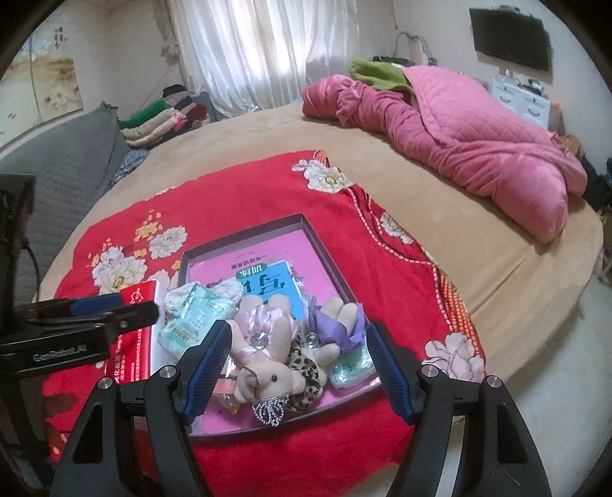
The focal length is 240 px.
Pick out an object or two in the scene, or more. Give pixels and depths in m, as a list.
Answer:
- beaded crown charm [270, 411]: 0.154 m
- pale plush bear [264, 367]: 0.169 m
- shallow grey tray [314, 237]: 0.376 m

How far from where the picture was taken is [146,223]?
1.799 feet

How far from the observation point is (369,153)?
645 mm

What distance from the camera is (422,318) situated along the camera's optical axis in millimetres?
259

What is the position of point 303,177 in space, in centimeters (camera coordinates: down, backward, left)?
(-19.6, -52.7, -0.5)

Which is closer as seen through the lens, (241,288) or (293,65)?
(241,288)

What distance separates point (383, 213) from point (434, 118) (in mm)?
449

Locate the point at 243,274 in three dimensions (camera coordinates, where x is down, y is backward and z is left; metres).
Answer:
(0.020, -0.362, 0.090)

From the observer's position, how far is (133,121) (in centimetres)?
129.6

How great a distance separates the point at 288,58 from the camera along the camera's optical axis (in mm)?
1938

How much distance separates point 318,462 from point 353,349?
0.129m

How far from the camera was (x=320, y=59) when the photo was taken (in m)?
2.051

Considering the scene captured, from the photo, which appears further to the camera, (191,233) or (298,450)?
(191,233)

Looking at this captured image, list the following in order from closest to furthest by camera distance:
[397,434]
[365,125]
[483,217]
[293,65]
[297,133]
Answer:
[397,434], [483,217], [365,125], [297,133], [293,65]

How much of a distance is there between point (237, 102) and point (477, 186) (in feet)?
8.600

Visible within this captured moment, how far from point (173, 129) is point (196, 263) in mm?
1741

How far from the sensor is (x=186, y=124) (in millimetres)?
1537

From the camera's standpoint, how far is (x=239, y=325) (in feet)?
0.660
